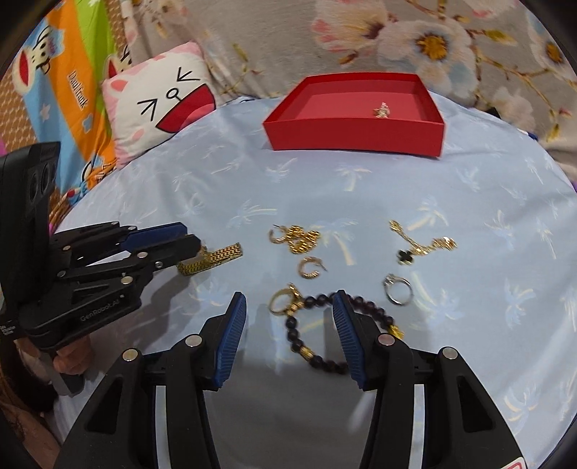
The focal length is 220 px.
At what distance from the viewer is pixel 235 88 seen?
561mm

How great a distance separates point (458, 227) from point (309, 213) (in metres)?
0.145

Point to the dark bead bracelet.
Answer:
(313, 335)

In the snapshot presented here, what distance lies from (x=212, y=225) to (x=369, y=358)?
0.642 ft

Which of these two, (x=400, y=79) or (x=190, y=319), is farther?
(x=400, y=79)

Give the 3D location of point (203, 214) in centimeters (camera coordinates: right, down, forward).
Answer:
(-9.8, -3.2, 23.7)

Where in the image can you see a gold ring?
[279,301]

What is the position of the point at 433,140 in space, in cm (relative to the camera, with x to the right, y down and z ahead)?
(17.3, -12.3, 20.8)

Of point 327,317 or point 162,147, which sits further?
point 162,147

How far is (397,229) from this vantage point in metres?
0.175

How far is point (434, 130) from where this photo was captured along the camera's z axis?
0.196m

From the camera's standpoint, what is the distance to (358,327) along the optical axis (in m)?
0.088

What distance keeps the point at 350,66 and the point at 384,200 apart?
0.409 m

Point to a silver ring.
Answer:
(396, 288)

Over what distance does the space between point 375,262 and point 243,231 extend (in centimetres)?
12.1

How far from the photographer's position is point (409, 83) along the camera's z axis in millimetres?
318

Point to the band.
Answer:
[212,258]

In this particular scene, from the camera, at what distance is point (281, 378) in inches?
4.60

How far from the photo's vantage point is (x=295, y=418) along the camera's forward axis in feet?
0.323

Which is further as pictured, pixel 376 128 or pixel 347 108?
pixel 347 108

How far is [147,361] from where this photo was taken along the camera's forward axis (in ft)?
0.216

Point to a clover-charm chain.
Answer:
(420,246)
